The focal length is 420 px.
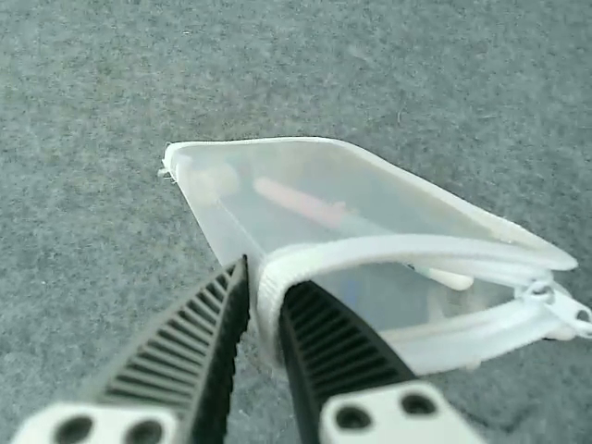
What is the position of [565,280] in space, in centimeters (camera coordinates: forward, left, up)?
(29.5, -19.0, -3.9)

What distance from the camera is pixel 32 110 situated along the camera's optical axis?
0.297 meters

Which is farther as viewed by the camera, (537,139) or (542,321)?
(537,139)

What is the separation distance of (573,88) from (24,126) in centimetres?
41.8

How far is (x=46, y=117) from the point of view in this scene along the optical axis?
0.974ft

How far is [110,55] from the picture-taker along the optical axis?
0.315 metres

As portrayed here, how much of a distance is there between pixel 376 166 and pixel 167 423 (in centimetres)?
24.3

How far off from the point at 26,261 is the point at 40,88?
127 millimetres

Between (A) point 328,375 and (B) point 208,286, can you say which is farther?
(B) point 208,286

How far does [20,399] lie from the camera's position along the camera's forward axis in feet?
0.812

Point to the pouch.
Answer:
(351, 212)

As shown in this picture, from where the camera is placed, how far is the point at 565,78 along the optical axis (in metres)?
0.339

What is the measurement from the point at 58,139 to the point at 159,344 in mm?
255

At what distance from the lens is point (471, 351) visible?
138 millimetres

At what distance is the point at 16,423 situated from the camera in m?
0.244

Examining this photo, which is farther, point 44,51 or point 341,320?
point 44,51

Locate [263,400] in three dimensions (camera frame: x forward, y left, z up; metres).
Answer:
(0.258, 0.020, -0.109)

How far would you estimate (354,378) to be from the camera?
3.36 inches
